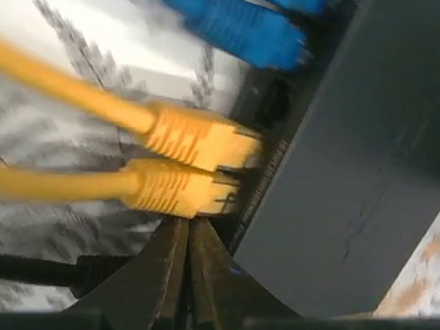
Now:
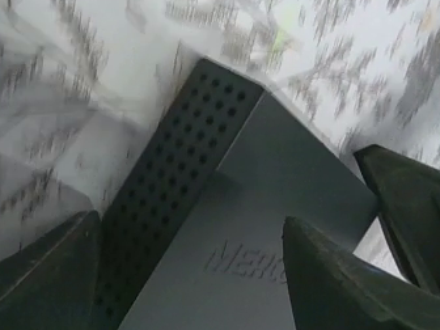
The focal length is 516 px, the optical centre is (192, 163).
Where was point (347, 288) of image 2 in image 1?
on the gripper
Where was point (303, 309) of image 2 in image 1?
on the gripper
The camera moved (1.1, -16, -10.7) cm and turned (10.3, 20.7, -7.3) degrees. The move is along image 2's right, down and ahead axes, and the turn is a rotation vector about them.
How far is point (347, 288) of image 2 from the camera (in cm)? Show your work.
Match in image 1: it moves with the camera, so can't triangulate
Depth by eye ≈ 8.9 cm
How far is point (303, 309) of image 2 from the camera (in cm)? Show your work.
Match in image 1: it moves with the camera, so can't triangulate
Depth by eye ≈ 12.0 cm
